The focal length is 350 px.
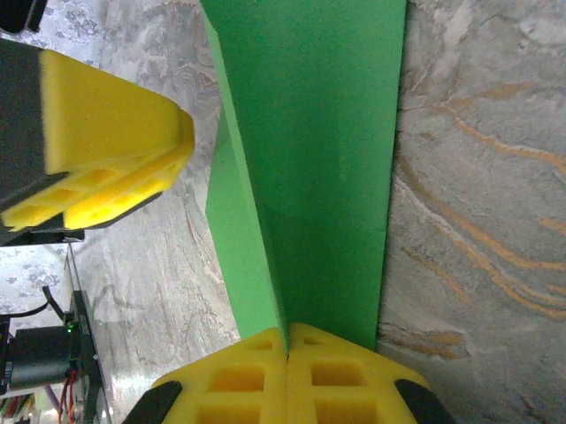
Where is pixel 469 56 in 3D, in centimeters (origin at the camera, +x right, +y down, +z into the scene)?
(4.0, -3.4, 7.4)

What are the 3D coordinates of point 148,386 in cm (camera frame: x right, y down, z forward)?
(-8.5, 11.0, 21.5)

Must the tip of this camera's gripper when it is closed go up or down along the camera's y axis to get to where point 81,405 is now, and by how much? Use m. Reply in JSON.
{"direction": "down", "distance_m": 0.155}

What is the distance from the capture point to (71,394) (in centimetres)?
37.3

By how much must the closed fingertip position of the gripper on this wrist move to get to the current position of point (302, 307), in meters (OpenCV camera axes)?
(0.004, -0.008, 0.004)

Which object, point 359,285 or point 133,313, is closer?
point 359,285

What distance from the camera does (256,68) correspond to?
111mm

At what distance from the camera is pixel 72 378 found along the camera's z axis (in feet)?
1.222

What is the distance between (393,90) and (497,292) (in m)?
0.053

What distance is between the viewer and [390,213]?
86 mm

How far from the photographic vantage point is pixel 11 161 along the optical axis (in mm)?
92

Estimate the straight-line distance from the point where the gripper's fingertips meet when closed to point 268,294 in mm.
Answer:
29

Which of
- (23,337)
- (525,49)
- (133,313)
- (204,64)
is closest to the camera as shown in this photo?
(525,49)

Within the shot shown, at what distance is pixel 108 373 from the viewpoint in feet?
0.998

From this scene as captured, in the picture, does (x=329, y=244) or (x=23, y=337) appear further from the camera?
(x=23, y=337)

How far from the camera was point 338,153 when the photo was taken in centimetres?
9.5

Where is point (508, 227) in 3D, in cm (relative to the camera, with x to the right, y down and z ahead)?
(4.3, 0.3, 6.5)

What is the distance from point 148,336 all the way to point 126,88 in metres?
0.175

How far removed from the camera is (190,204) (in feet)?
0.624

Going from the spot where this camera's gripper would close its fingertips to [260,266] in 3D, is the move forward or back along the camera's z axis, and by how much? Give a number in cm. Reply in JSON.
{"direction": "forward", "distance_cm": 3.3}

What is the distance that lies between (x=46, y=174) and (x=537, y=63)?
115 mm

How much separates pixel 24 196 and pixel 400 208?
0.329ft

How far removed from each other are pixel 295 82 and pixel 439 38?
0.134 ft

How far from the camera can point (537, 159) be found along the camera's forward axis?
0.204 ft

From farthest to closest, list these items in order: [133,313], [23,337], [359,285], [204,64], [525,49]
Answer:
[23,337] > [133,313] > [204,64] > [359,285] > [525,49]

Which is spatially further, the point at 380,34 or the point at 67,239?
the point at 67,239

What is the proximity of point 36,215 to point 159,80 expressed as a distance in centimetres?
18.8
